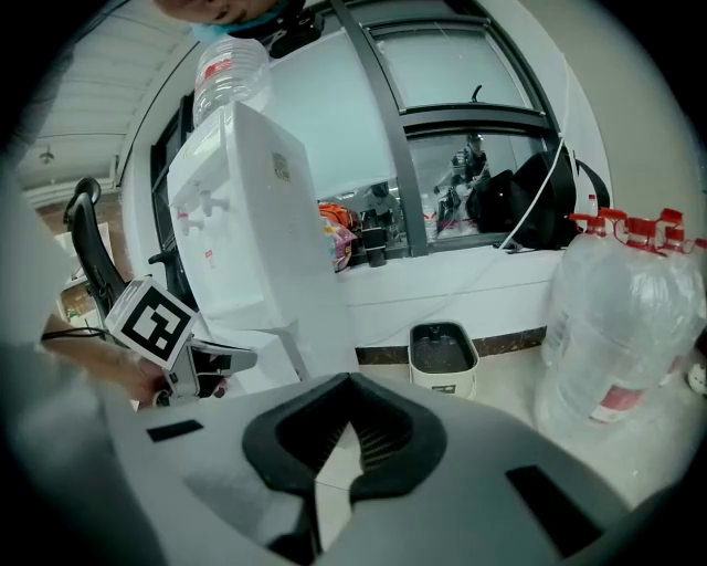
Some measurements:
When the point at (481, 206) and the point at (275, 231) are compared by camera distance, the farther is the point at (481, 206).
The camera sees the point at (444, 303) at a depth of 51.5 centimetres.
Compared with the point at (278, 178), the point at (409, 236) is farther from the lens by 40.9 centimetres.
Along the camera's viewing axis, the point at (289, 327) is 28.6 centimetres out.
The distance separating the point at (409, 236) and the point at (275, 231) is roughly 58.5 centimetres.
Seen from the camera, the point at (319, 329) lies at a depth of 38.9 centimetres.
The vector from the point at (481, 206) to the point at (444, 303) has a length of 72.4 centimetres.
